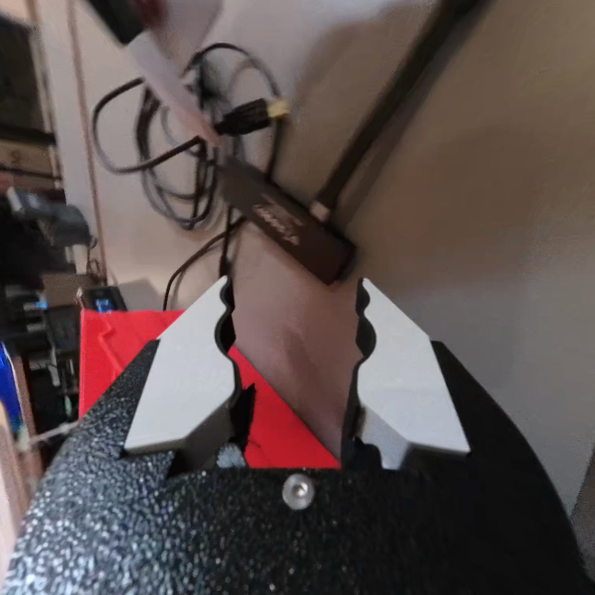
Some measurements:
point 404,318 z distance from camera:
10 cm.
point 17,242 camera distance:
131 cm.
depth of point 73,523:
5 cm.
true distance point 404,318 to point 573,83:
11 cm.
